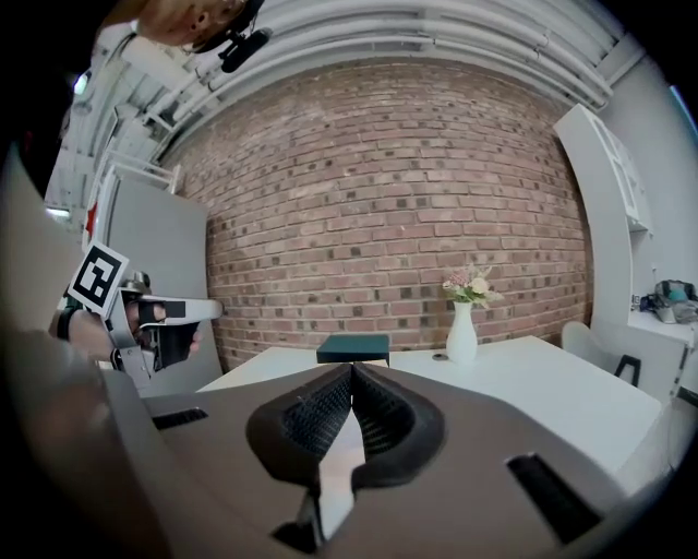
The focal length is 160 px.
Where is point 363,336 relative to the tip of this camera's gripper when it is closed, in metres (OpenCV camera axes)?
(0.053, 0.175, 0.542)

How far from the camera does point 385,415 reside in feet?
0.23

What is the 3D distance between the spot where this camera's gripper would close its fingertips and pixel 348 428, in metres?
0.32

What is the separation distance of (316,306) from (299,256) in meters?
0.23

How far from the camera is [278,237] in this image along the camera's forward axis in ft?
2.35

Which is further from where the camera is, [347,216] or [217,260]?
[217,260]

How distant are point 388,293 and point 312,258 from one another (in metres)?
0.35

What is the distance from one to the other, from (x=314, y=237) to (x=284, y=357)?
53.1 cm

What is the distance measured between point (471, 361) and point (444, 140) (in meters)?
0.95

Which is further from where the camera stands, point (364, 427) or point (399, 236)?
point (399, 236)

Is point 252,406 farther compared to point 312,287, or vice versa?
point 312,287

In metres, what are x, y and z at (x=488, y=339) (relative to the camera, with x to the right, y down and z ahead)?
(0.592, 0.255, 0.580)

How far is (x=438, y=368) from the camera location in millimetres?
473

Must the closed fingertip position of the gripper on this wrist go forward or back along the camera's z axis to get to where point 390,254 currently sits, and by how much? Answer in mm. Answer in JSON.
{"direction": "forward", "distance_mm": 535}

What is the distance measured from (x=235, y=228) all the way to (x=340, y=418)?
3.257 ft

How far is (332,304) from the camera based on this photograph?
68.6 cm

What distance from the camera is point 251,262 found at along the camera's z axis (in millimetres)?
748

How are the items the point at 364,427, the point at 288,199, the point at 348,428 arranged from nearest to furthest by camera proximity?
the point at 364,427
the point at 348,428
the point at 288,199

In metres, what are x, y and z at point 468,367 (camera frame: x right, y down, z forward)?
(0.382, 0.286, 0.443)

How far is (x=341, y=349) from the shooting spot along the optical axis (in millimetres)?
538

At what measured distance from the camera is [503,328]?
1.861ft

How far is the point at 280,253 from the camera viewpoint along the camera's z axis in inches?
28.26

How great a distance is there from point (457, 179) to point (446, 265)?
39.2 cm

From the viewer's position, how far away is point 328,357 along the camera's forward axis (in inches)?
20.84

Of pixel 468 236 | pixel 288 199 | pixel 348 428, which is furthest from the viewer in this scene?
pixel 288 199

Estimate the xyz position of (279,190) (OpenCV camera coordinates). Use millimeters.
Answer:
(-356, -441, 712)

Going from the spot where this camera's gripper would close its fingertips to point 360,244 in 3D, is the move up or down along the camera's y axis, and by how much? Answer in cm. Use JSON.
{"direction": "up", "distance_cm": 20.2}
